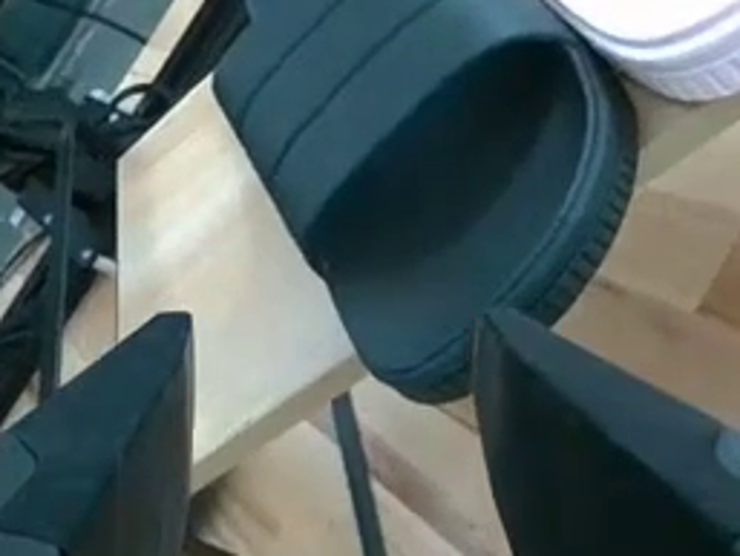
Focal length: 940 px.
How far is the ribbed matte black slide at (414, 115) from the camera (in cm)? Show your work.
True size ~ 8.9 cm
Edges: (287, 220), (549, 4)
Size in pixels = sqrt((549 - 287)**2 + (220 - 4)**2) = 340 px
Distance from the camera = focal length * true size / size in pixels = 940 * 8.9 / 340 = 24.6 cm
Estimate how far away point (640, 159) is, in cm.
24.4
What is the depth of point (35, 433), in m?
0.073
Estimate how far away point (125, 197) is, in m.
0.453
